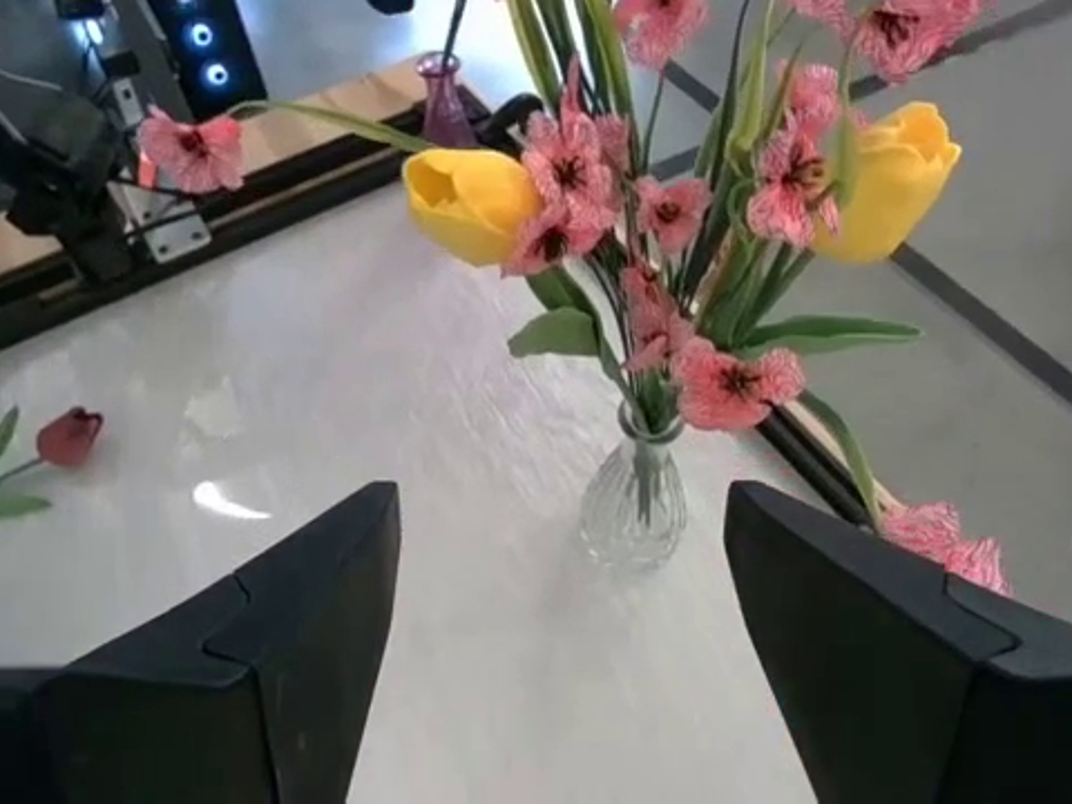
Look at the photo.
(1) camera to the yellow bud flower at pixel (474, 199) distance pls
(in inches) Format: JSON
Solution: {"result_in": 7.7}
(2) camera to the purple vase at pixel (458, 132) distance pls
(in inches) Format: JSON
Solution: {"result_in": 24.5}
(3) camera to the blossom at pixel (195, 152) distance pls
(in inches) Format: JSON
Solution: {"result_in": 10.2}
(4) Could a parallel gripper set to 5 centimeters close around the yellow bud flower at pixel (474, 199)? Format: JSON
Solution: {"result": true}
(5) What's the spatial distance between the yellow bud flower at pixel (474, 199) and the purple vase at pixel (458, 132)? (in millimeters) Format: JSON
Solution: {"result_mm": 463}
